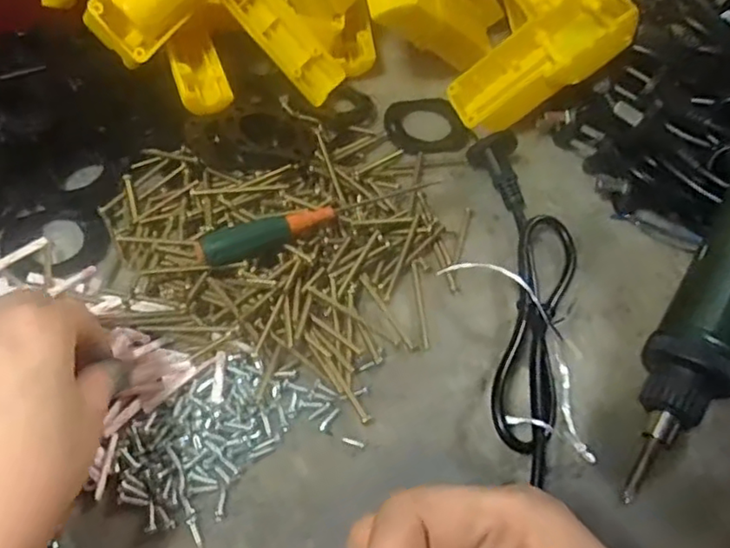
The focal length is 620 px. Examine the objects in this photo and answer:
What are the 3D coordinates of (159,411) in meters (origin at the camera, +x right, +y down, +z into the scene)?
(-0.101, 0.067, 0.296)

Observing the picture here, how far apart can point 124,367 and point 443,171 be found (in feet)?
0.777

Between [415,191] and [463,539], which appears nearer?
[463,539]

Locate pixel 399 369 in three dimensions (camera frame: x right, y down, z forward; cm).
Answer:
(1.7, 5.0, 33.1)

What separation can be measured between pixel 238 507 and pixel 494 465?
4.84 inches

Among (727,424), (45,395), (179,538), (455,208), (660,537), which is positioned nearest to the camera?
(45,395)

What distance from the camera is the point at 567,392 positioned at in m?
0.332

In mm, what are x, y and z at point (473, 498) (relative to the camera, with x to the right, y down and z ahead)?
(31, 65, 185)

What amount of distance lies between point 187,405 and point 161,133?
0.599ft

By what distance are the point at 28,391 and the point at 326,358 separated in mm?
150

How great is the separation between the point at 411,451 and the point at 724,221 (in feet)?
0.685

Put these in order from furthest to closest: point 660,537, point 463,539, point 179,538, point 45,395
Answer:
point 660,537 → point 179,538 → point 45,395 → point 463,539

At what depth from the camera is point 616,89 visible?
406 mm

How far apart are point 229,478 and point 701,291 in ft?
0.804

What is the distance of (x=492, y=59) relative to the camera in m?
0.428

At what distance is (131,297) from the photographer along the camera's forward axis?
0.325 metres

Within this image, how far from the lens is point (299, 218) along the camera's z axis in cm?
33.3

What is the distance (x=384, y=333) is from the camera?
0.340m

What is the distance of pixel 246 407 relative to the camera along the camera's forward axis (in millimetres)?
303

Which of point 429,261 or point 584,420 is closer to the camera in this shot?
point 584,420

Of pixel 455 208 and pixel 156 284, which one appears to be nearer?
pixel 156 284

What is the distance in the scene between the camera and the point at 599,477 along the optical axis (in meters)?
0.309

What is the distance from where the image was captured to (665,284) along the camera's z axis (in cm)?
38.6
